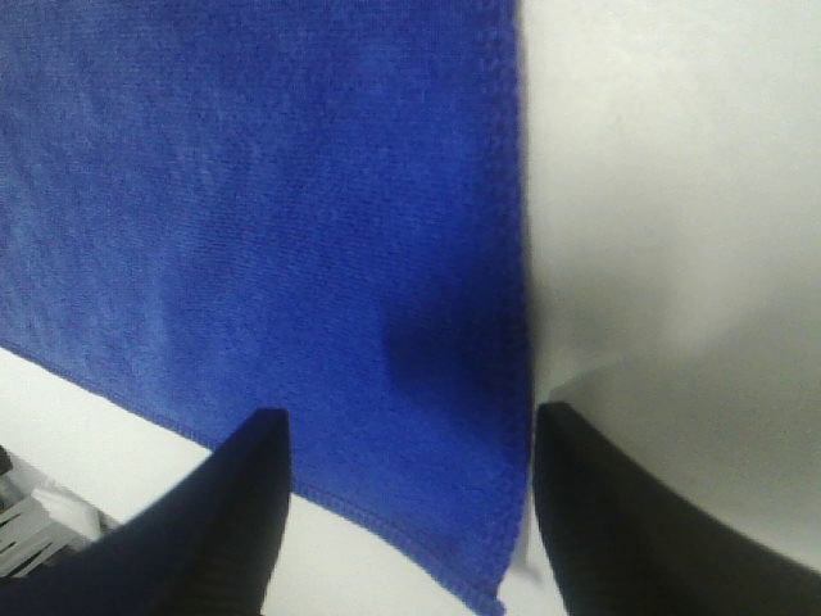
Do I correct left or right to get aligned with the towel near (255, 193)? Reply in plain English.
The answer is left.

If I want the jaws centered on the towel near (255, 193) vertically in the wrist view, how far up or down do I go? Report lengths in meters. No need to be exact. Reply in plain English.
About 0.04 meters up.

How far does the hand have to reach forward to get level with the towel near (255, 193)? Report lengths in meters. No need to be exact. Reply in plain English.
Something like 0.02 meters.

